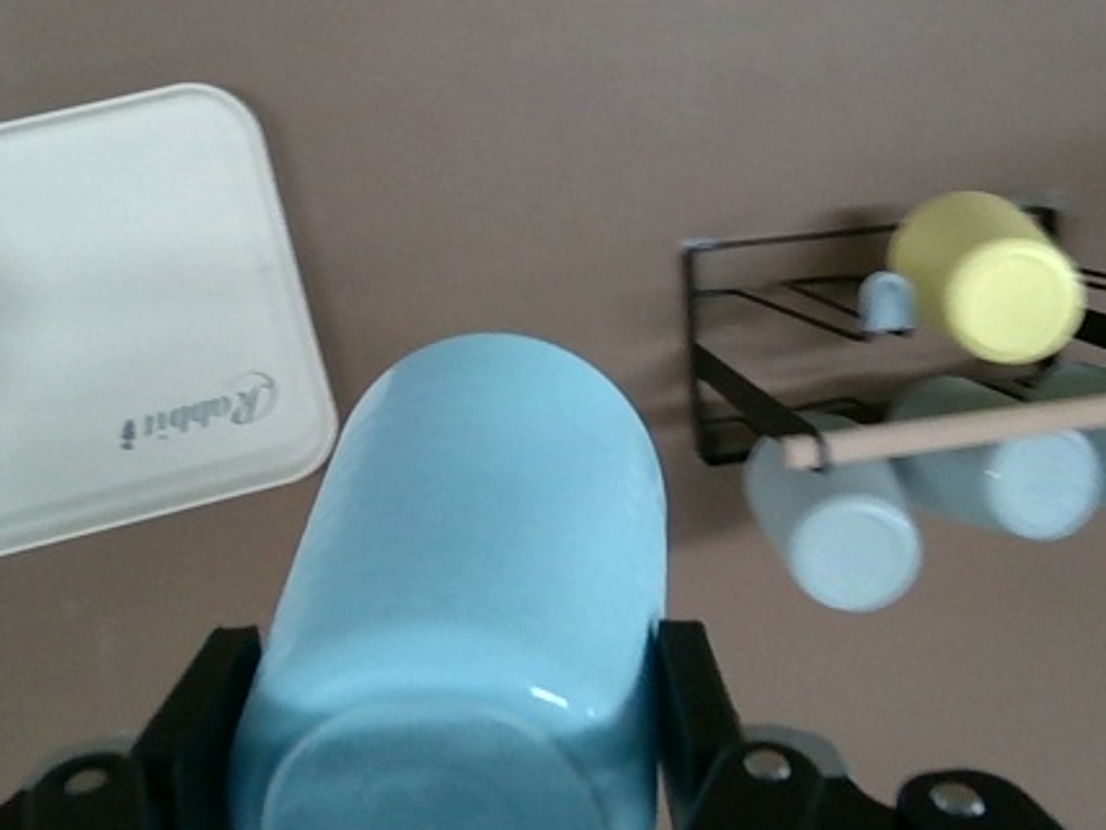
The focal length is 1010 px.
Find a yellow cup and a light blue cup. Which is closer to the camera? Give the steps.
Yellow cup: pixel (993, 283), depth: about 43.2 cm
Light blue cup: pixel (448, 730), depth: about 11.9 cm
Comparison: 11.9 < 43.2
Answer: light blue cup
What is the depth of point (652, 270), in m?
0.57
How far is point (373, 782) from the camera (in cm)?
12.1
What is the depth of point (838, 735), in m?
0.65
